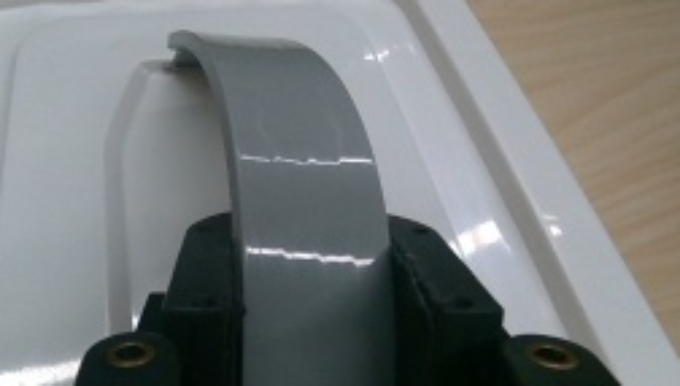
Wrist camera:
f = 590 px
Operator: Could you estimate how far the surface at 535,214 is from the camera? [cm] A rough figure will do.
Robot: 21
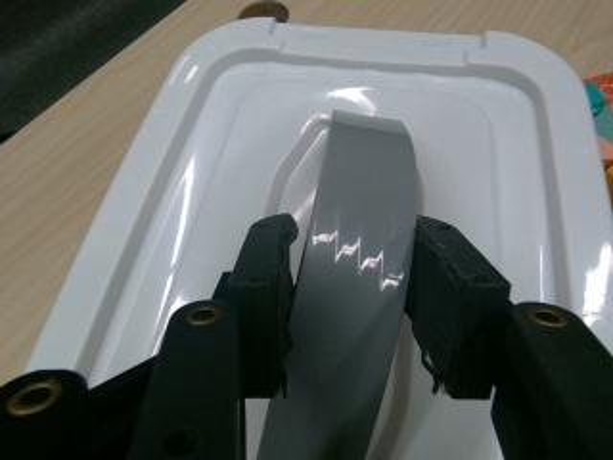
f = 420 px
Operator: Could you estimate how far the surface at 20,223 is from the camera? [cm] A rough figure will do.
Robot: 31
